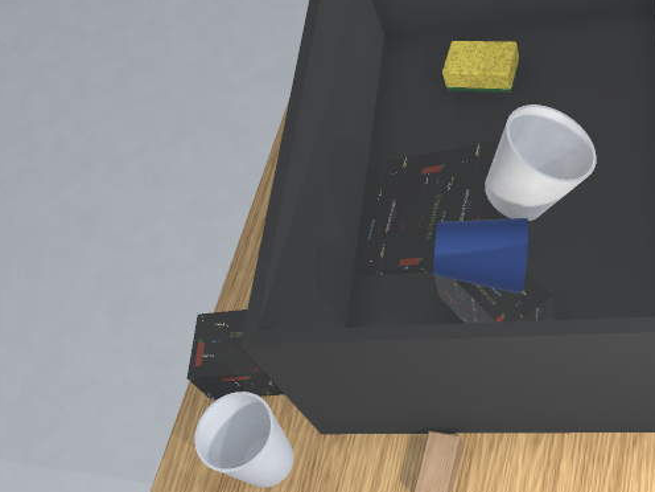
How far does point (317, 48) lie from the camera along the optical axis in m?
0.953

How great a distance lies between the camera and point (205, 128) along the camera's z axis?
2318 mm

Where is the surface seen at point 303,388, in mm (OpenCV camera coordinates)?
(-23, 135, 824)

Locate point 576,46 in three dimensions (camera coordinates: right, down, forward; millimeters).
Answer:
(325, -260, 1108)

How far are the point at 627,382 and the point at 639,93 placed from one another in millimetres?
454

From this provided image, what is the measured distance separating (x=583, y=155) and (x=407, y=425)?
32.4cm

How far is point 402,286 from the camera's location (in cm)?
99.5

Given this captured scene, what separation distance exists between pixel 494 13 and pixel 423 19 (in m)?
0.098

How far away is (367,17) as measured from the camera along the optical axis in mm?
1150

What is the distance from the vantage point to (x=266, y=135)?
2.238m

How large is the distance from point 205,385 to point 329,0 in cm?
45.6

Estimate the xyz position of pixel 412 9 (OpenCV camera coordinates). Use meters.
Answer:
(0.116, -0.321, 1.177)

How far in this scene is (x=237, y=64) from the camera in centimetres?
241.8

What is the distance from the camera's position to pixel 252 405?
89.5 centimetres

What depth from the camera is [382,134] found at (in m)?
1.130

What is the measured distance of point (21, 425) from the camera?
198.6cm
